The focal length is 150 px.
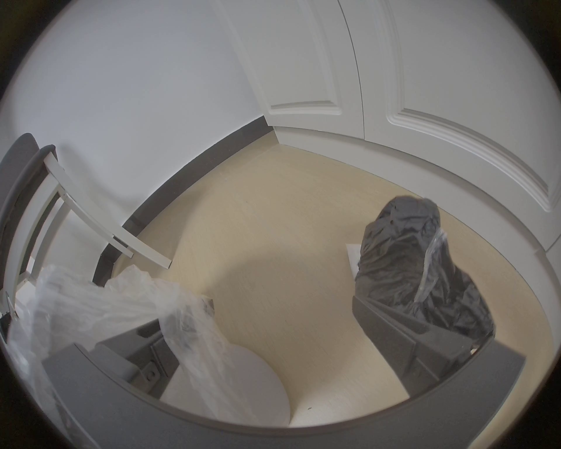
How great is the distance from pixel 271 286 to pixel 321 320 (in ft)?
0.315

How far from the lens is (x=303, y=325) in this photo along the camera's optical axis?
19.0cm

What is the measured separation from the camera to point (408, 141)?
18.0cm

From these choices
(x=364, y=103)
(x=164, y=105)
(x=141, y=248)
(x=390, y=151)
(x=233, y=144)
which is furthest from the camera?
(x=233, y=144)

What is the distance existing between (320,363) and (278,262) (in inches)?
6.73

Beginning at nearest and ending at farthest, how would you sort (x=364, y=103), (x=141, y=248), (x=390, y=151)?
(x=364, y=103) → (x=390, y=151) → (x=141, y=248)

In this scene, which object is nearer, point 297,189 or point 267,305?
point 267,305

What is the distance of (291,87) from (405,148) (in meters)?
0.299

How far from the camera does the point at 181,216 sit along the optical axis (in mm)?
507

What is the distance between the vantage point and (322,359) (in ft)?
0.503

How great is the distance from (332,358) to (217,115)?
0.842m

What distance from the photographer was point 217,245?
0.346 metres

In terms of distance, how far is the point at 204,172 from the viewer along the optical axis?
0.662m

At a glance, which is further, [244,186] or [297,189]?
[244,186]

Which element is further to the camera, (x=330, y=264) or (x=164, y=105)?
(x=164, y=105)

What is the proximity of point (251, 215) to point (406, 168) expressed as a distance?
0.352 m

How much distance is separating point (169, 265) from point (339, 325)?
43.5cm

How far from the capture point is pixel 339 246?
24.4cm

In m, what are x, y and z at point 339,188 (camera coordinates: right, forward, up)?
(0.133, 0.322, 0.082)

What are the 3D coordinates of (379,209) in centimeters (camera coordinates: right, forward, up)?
(18.8, 25.7, 3.1)

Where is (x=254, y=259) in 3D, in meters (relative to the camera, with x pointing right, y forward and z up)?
(-0.050, 0.286, -0.066)

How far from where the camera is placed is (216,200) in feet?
1.555

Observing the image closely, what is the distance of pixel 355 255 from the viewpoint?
220 millimetres
